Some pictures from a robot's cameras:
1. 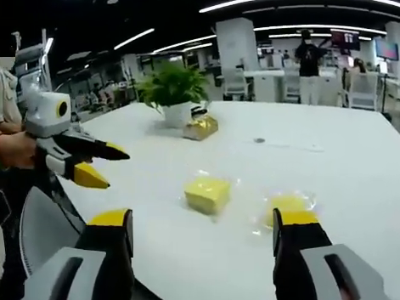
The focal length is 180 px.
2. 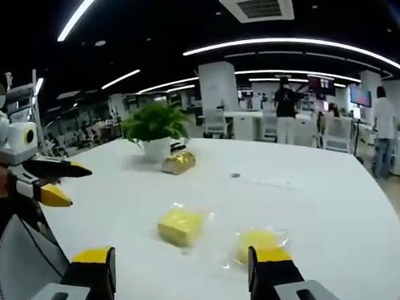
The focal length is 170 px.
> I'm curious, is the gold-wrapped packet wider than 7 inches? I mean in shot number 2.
No.
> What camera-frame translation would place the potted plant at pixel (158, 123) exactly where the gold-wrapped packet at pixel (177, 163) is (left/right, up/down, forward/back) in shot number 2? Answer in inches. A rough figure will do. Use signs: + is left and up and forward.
-4, -8, -4
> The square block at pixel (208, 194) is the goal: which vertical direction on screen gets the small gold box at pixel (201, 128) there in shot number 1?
down
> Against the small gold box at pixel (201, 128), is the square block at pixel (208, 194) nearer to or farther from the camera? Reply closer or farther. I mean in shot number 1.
closer
